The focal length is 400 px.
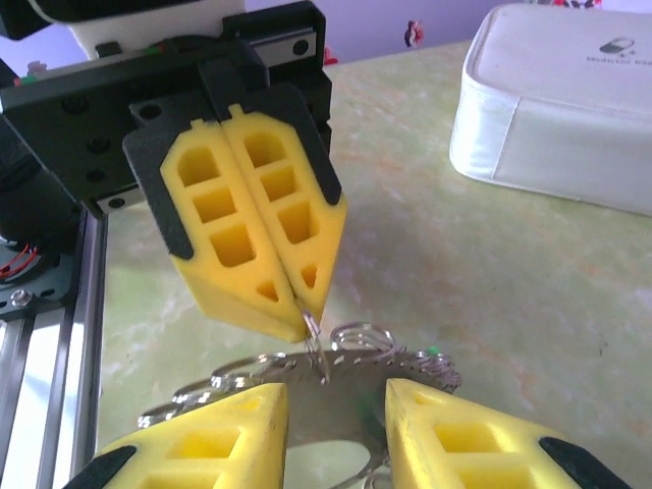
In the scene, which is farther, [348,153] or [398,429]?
[348,153]

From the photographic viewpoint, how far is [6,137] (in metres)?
0.281

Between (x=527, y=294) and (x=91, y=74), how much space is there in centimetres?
30.3

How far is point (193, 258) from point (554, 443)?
0.086m

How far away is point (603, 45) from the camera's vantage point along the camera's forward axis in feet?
1.237

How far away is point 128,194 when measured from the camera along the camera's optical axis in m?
0.148

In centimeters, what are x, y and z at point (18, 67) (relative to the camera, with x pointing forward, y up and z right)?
(54.2, 24.5, -42.8)

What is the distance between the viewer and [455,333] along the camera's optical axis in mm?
283

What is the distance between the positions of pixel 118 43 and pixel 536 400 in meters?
0.285

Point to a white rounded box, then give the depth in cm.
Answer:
[560,101], 32.1 cm

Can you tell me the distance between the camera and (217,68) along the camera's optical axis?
4.62 inches

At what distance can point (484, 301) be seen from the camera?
0.300 m

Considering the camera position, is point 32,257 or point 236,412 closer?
point 236,412

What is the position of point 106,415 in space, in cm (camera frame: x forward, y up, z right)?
(25.4, -11.0, -14.4)

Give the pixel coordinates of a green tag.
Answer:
(433, 352)

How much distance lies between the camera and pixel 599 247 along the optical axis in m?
0.331

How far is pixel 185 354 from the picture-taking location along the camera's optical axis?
28.1 centimetres

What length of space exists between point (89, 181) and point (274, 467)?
10.9cm

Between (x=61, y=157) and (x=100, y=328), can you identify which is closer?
(x=61, y=157)
